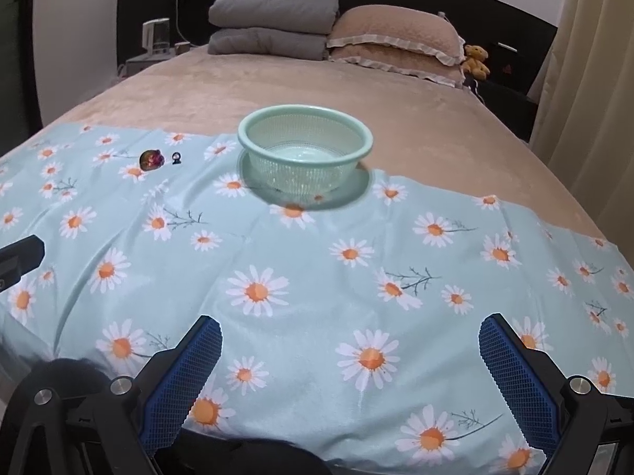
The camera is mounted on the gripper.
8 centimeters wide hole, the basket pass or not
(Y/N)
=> N
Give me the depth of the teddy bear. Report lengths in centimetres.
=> 159.0 centimeters
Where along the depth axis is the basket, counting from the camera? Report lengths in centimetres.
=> 57.1 centimeters
